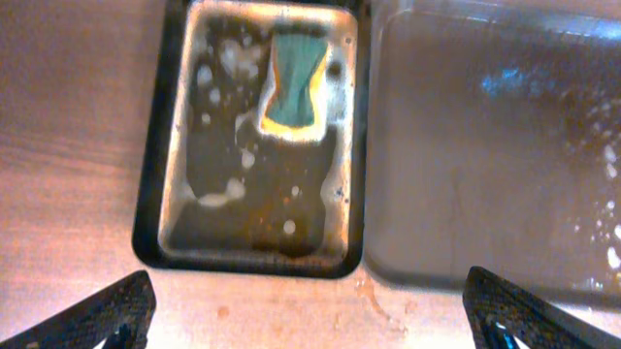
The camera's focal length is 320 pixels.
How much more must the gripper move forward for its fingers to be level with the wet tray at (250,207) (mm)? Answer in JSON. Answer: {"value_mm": 178}
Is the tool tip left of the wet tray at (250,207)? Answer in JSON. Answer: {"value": false}
